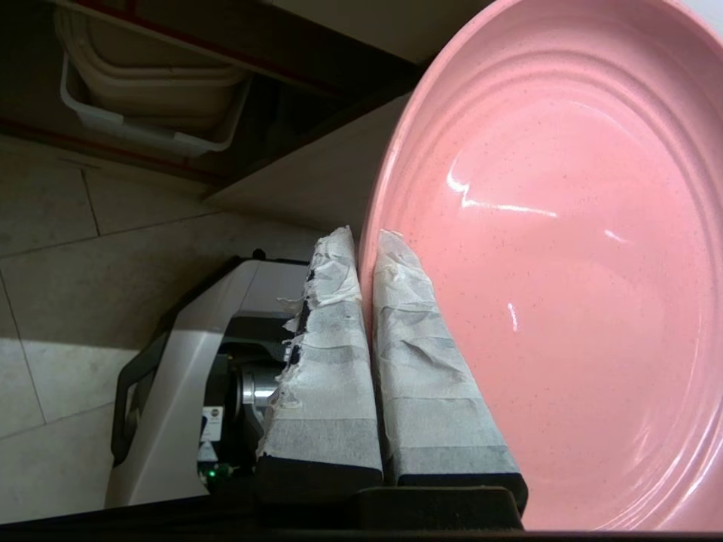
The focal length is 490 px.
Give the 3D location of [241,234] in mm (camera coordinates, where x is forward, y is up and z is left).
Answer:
(1052, 79, 263)

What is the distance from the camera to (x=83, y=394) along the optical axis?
2.949 feet

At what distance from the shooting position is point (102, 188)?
915 millimetres

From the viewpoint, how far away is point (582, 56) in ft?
0.54

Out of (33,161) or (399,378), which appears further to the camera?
(33,161)

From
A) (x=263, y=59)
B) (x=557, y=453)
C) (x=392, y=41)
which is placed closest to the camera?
(x=557, y=453)

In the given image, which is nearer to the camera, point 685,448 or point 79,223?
point 685,448

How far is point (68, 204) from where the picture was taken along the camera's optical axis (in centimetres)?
88.7

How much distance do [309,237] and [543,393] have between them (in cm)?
98.1

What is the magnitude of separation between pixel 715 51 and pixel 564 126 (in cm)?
5.0

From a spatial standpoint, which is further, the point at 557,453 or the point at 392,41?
the point at 392,41

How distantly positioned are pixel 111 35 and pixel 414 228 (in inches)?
23.46

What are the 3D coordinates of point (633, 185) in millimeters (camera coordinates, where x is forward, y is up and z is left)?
(183, 31, -97)

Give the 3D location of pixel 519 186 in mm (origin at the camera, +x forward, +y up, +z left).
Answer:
(166, 28, -52)

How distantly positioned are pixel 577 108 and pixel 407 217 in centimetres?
7.5

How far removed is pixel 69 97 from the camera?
65.4 cm

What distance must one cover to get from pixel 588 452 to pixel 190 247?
0.94 m

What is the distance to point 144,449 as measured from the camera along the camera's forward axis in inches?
29.53

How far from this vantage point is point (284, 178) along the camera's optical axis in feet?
2.06

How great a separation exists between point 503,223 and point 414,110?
0.194 ft

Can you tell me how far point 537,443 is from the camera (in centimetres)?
16.6

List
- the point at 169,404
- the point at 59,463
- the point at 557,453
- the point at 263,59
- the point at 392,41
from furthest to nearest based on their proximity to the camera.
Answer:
1. the point at 59,463
2. the point at 169,404
3. the point at 263,59
4. the point at 392,41
5. the point at 557,453

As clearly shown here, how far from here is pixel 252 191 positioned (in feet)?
2.49
